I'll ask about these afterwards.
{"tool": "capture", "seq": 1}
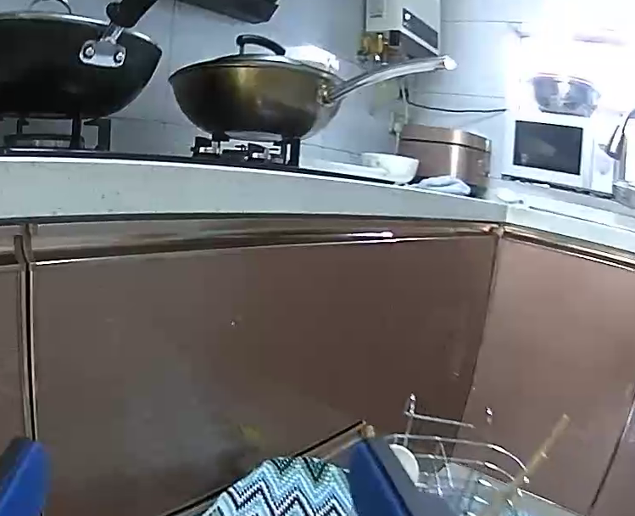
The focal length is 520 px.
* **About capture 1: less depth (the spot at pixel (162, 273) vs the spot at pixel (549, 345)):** spot at pixel (162, 273)
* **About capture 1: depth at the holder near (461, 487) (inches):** 16.3
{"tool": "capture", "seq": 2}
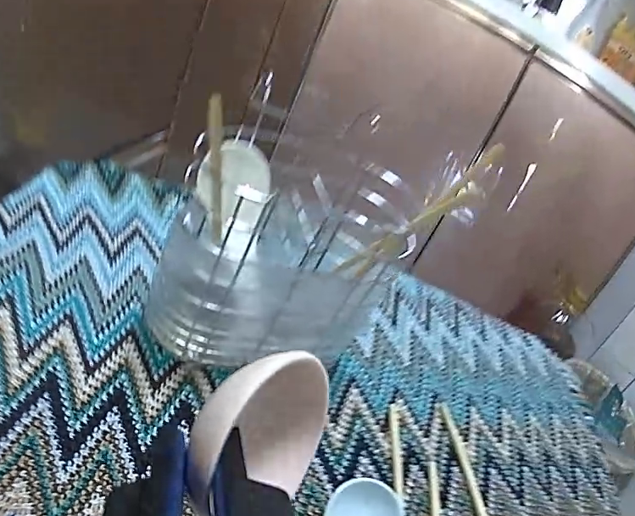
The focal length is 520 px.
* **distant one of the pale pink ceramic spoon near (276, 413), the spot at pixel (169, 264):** spot at pixel (169, 264)
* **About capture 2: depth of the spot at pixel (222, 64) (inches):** 29.1
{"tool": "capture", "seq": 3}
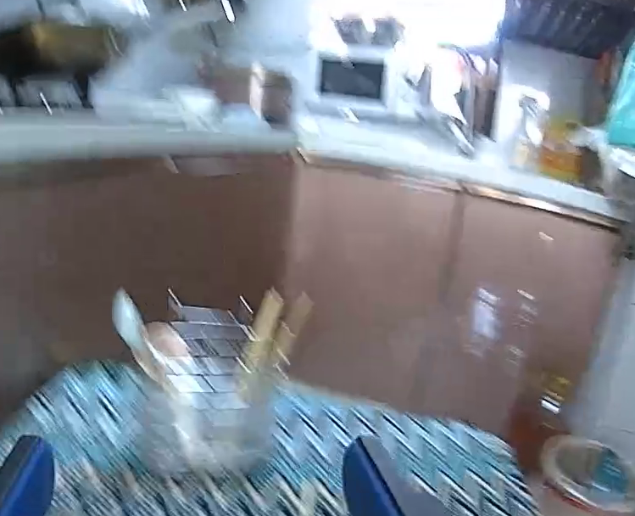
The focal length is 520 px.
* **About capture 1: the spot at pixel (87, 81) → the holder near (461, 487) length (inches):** 23.4
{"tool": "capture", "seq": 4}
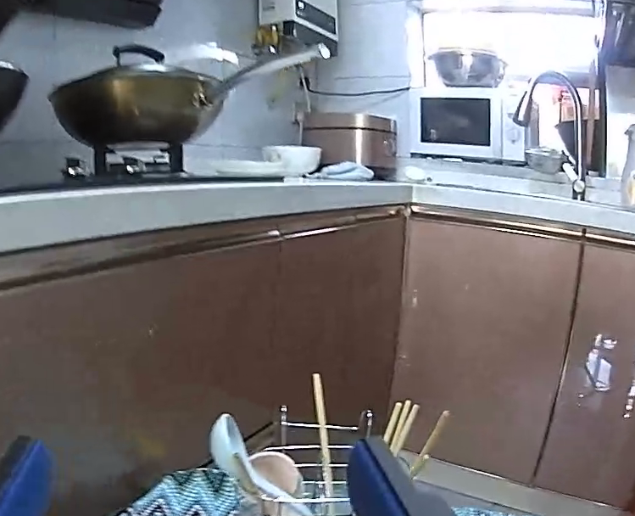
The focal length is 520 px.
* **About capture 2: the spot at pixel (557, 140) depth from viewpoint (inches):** 42.9
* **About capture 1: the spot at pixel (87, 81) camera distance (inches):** 21.9
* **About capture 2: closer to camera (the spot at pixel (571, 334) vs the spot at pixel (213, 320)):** spot at pixel (213, 320)
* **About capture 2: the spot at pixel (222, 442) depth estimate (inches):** 4.1
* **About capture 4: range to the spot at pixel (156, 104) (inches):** 30.9
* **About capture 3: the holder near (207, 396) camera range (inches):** 18.9
